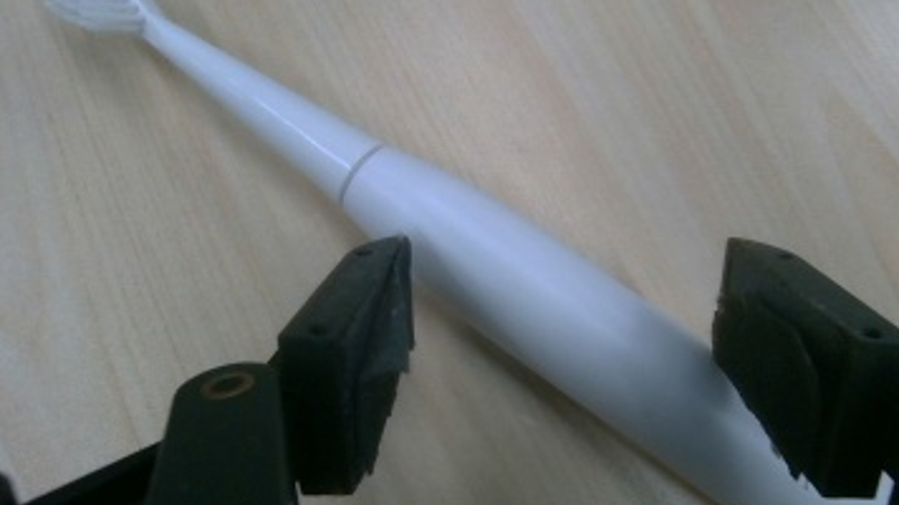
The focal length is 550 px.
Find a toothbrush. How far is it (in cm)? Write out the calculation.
Position in the image: (577, 326)
Opposite edges: (424, 282), (486, 196)
Size in the image = sqrt((486 - 424)^2 + (282 - 196)^2) = 106 px
Actual size: about 2.3 cm
Distance = focal length * actual size / size in the image = 550 * 2.3 / 106 = 11.9 cm
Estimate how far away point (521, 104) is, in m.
0.139
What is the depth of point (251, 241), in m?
0.126
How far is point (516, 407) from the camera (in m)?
0.125
